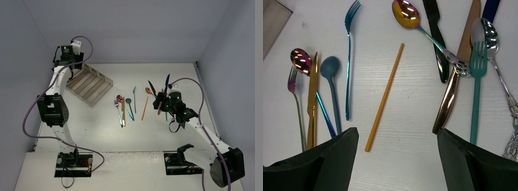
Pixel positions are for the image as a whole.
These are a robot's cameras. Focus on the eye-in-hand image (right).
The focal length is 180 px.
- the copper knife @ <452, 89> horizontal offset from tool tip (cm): right by 7.9
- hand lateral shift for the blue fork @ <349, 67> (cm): left by 8.6
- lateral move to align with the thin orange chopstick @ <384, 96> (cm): left by 2.0
